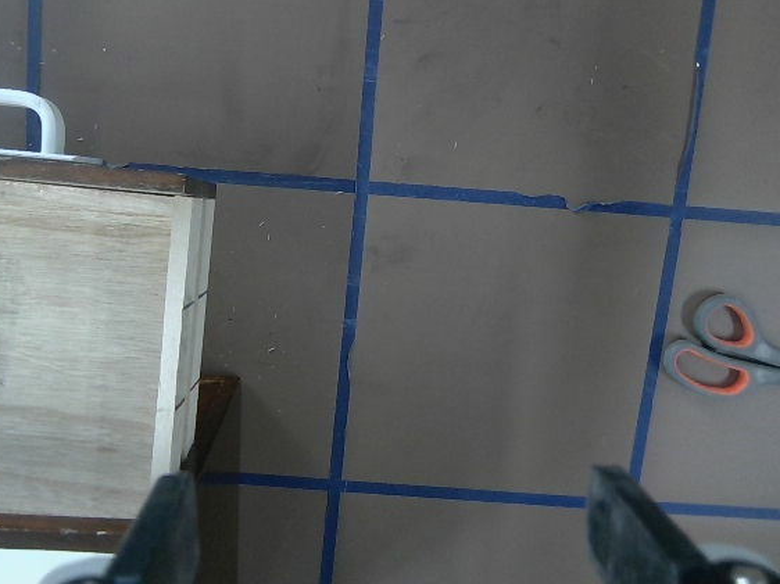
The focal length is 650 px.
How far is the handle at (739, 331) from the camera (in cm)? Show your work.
True span ≈ 3.9 cm
Edge pixels: (731, 356), (747, 307)
Span in the image = √((747 − 731)² + (356 − 307)²) = 52 px
Distance from the camera = focal length × true span / span in the image = 650 × 3.9 / 52 = 48.8 cm
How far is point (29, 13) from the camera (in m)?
0.460
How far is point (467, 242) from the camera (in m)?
0.486
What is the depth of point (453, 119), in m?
0.472
